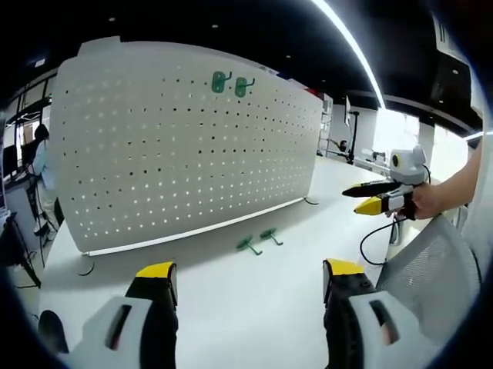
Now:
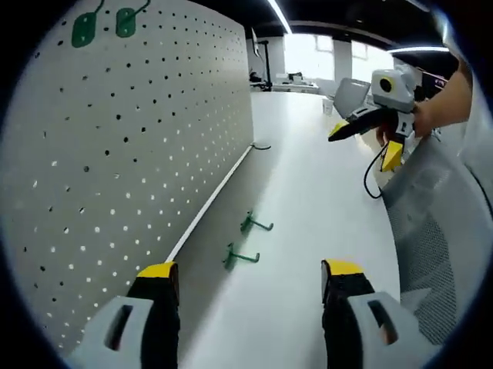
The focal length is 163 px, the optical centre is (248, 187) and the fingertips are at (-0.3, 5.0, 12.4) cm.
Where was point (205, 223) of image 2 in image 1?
[237, 225]
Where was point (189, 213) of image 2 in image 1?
[228, 214]
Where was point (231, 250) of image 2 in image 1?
[247, 241]
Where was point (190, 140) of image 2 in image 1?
[251, 171]
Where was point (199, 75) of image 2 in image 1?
[276, 133]
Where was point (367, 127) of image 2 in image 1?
[378, 195]
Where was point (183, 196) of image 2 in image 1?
[229, 201]
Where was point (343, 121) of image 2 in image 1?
[359, 184]
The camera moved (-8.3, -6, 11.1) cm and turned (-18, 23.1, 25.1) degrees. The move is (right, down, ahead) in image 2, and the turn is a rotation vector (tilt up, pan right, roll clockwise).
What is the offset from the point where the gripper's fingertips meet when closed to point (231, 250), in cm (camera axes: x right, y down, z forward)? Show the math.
In image 1: (247, 241)
Lens distortion: small
Corrected for the turn = (247, 241) rotated by (18, -23.1, -25.1) degrees = (194, 200)
Shift in y = 200 - 250 = -50 px
Pixels from centre = 200 - 187 = 13 px
Depth = (focal length * move down - pixels from centre * move ahead) / shift = (163 * (-6) - 13 * 11.1) / (-50) = (-978 - 144.3) / (-50) = -1122.3 / (-50) = 22.4 cm
Right of the camera: about -2.5 cm
Down from the camera: about 9.2 cm
From the fingertips = (right, down, depth) - fingertips = (-2.5, 9.2, 22.4) - (-0.3, 5.0, 12.4) = (-2.2, 4.2, 10.0) cm
Would closing now pinch that exact spot? no
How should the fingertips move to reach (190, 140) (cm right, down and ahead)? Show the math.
In image 1: (251, 171)
Lens distortion: too large to triangulate
Depth by eye: about 22.4 cm
Right of the camera: about -8.6 cm
Down from the camera: about -7.1 cm
From the fingertips = (right, down, depth) - fingertips = (-8.6, -7.1, 22.4) - (-0.3, 5.0, 12.4) = (-8.3, -12.1, 10.0) cm
Would closing now pinch that exact spot? no
